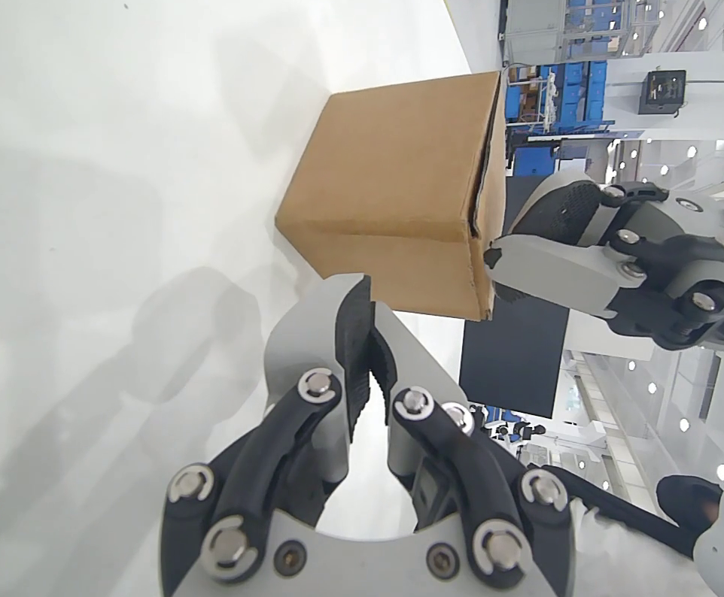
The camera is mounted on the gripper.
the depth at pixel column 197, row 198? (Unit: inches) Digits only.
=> 5.2
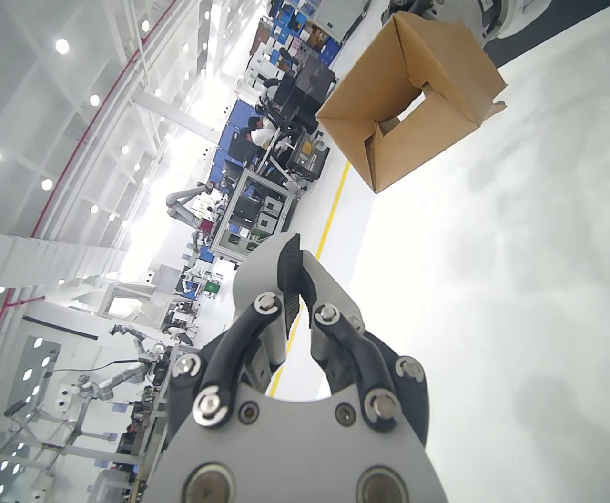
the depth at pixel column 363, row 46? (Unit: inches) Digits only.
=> 131.5
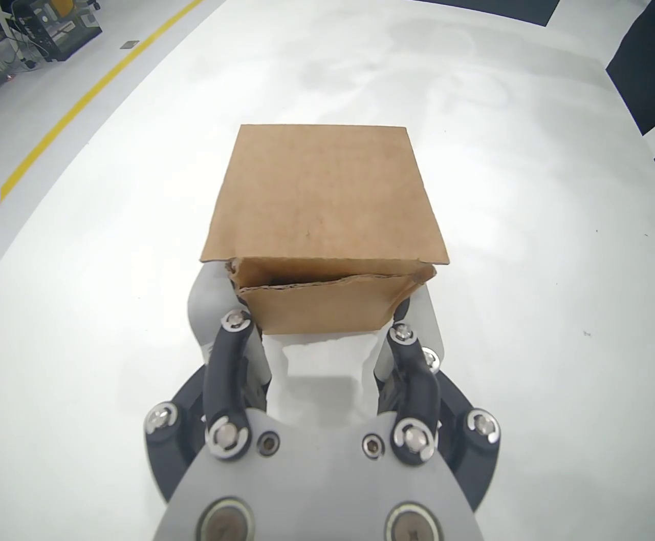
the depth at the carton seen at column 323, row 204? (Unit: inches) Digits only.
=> 3.7
